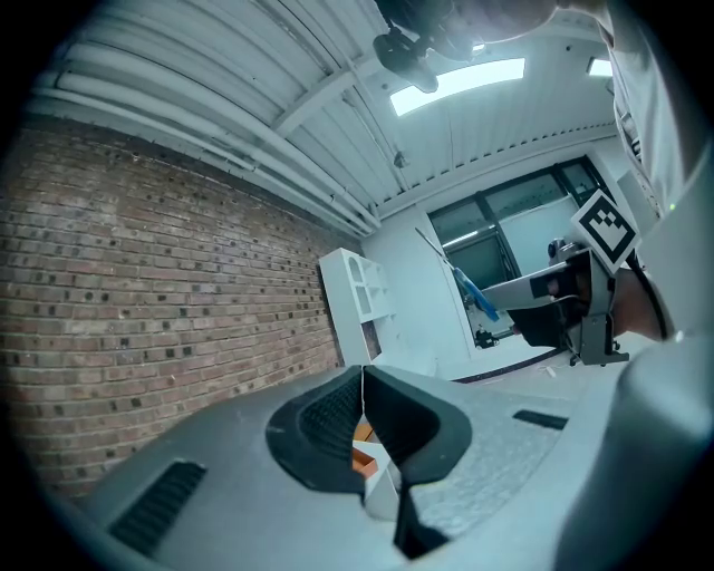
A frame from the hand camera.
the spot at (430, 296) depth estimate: 2.2 m
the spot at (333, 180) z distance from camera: 1.4 m
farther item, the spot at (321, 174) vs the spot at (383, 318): the spot at (383, 318)
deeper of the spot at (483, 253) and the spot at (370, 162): the spot at (483, 253)
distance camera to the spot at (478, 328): 2.2 m
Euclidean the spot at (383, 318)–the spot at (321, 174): 1.6 m
